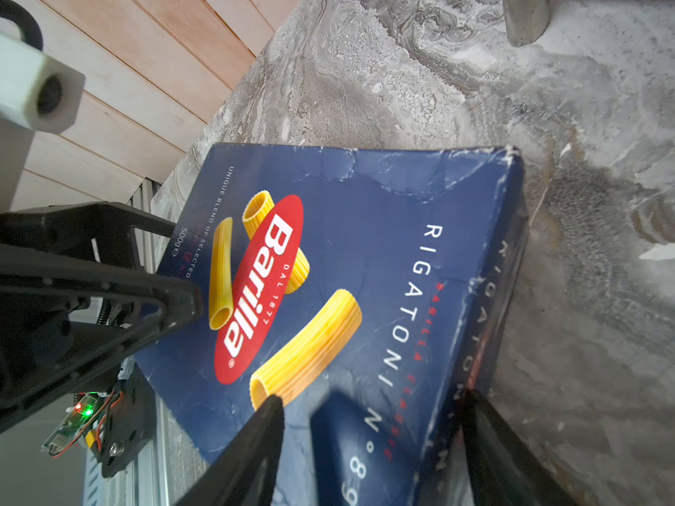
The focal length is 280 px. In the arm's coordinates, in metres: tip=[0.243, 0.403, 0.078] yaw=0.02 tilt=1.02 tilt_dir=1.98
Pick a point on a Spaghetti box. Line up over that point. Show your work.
Spaghetti box: at (351, 255)
Spot straight below the gripper: (363, 409)
Gap right in the image ≈ -0.002 m
Gap up in the image ≈ 0.051 m
Image right, in the arm's axes = (cos(yaw), sin(yaw)) = (cos(0.02), sin(0.02)) = (1.000, 0.020)
Image up, in the arm's axes = (-sin(yaw), cos(yaw)) = (-0.020, 1.000)
Move = gap right * image right + gap up * image up = -0.002 * (1.000, 0.020) + 0.051 * (-0.020, 1.000) = (-0.003, 0.051) m
Goal = tip + move = (0.243, 0.403) + (-0.003, 0.051) = (0.240, 0.454) m
Distance to move = sqrt((-0.003)^2 + 0.051^2) = 0.051 m
Lined up before the move (within 0.02 m)? 0.051 >= 0.02, so no
